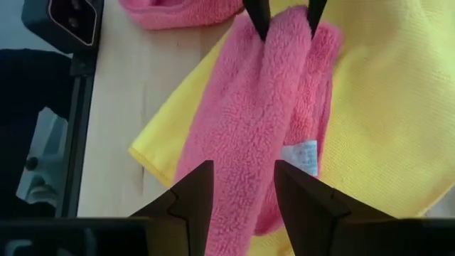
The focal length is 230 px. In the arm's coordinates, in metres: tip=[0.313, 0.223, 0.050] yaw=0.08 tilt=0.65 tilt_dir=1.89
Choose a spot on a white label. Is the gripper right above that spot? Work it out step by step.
White label: at (302, 156)
Going straight down, the gripper lands at: (249, 171)
Error right in the picture: about 0.029 m
Error up in the picture: about 0.010 m
Picture right, in the arm's axes = (cos(yaw), sin(yaw)) = (cos(0.08), sin(0.08)) = (0.997, 0.080)
Picture up, in the arm's axes = (-sin(yaw), cos(yaw)) = (-0.080, 0.997)
Move = error right * picture right + error up * picture up = 0.029 * (0.997, 0.080) + 0.010 * (-0.080, 0.997) = (0.028, 0.012) m
Target = tip + move = (0.313, 0.223) + (0.028, 0.012) = (0.341, 0.235) m
Length of the move = sqrt(0.028^2 + 0.012^2) = 0.030 m
Lined up (within 0.02 m)? 0.030 >= 0.02, so no
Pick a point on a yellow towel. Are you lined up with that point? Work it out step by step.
Yellow towel: at (384, 107)
Going straight down, the gripper lands at: (249, 171)
Error right in the picture: about 0.087 m
Error up in the picture: about 0.044 m
Picture right, in the arm's axes = (cos(yaw), sin(yaw)) = (cos(0.08), sin(0.08)) = (0.997, 0.080)
Picture up, in the arm's axes = (-sin(yaw), cos(yaw)) = (-0.080, 0.997)
Move = error right * picture right + error up * picture up = 0.087 * (0.997, 0.080) + 0.044 * (-0.080, 0.997) = (0.083, 0.051) m
Target = tip + move = (0.313, 0.223) + (0.083, 0.051) = (0.396, 0.274) m
Length of the move = sqrt(0.083^2 + 0.051^2) = 0.097 m
Lined up (within 0.02 m)? 0.097 >= 0.02, so no
